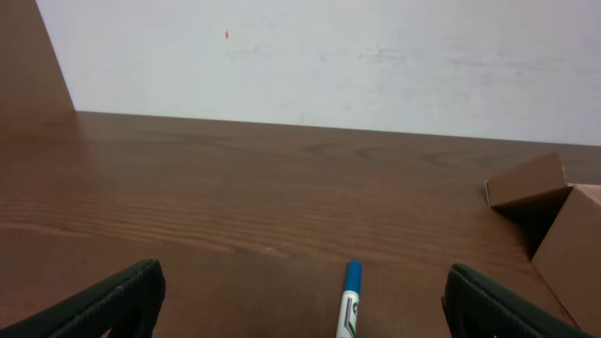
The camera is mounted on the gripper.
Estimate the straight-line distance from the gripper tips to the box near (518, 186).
approximately 358 mm
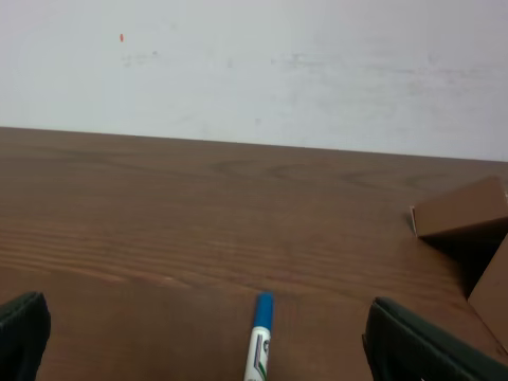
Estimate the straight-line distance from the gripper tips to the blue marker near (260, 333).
approximately 195 mm
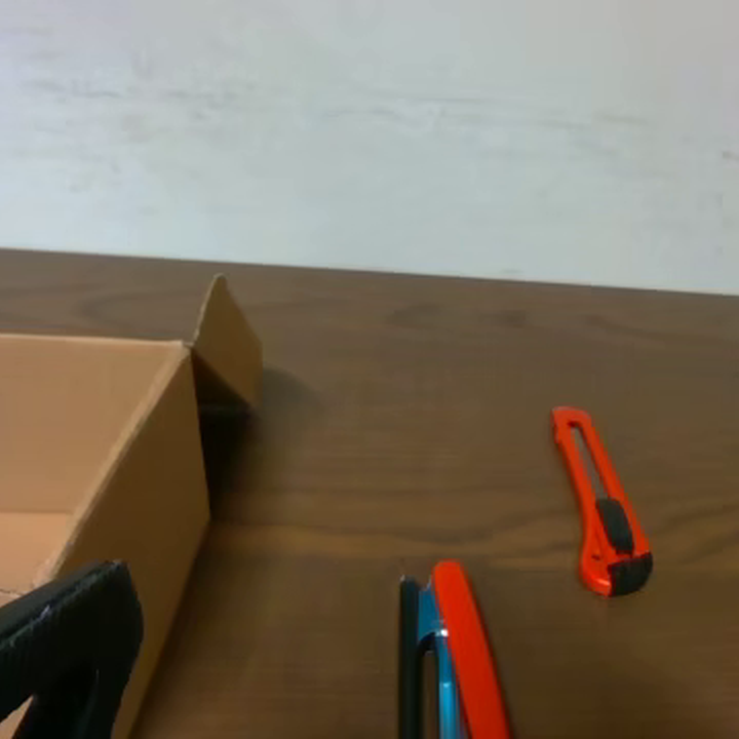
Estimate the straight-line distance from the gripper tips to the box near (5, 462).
approximately 300 mm
